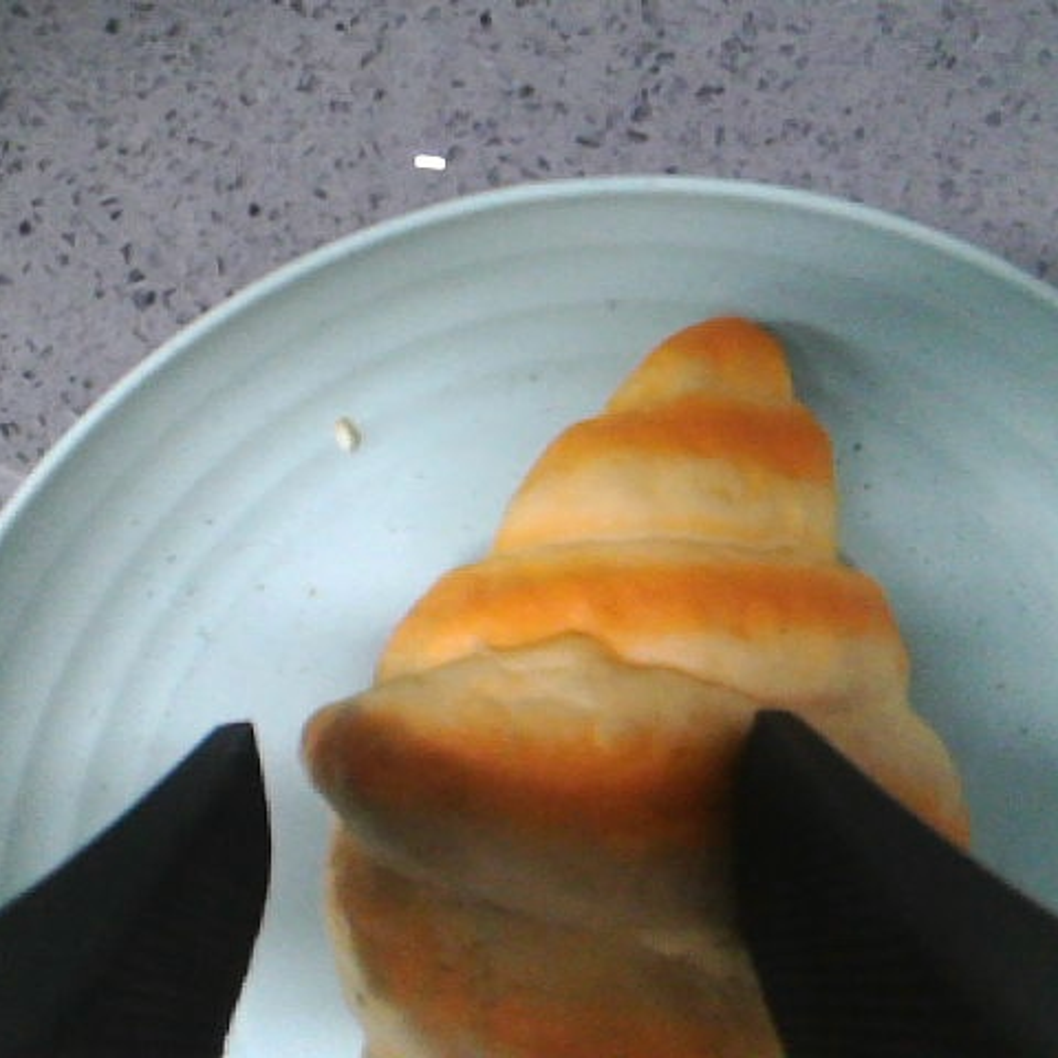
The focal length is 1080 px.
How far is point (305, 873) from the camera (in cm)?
15.8
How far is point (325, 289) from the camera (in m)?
0.149
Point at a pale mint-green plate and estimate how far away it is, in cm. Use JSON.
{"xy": [199, 567], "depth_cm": 15.8}
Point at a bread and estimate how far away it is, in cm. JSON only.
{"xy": [523, 781], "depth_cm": 11.6}
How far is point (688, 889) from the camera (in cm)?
11.5
